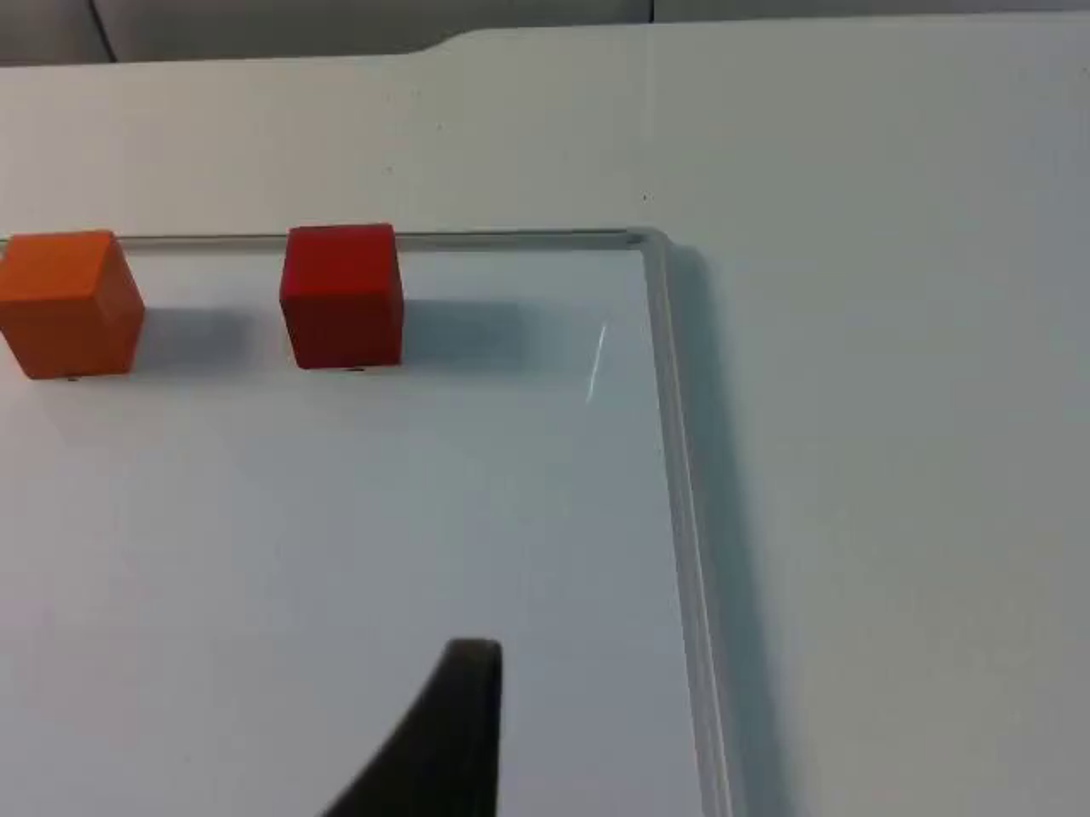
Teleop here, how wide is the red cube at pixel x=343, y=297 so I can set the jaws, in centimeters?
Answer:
I'd estimate 5.7 cm.
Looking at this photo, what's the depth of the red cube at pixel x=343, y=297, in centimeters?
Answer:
47.5 cm.
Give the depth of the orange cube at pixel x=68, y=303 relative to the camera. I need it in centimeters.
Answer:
Roughly 47.4 cm.
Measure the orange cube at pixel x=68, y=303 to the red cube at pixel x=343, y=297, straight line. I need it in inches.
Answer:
Around 4.8 in, point to point.
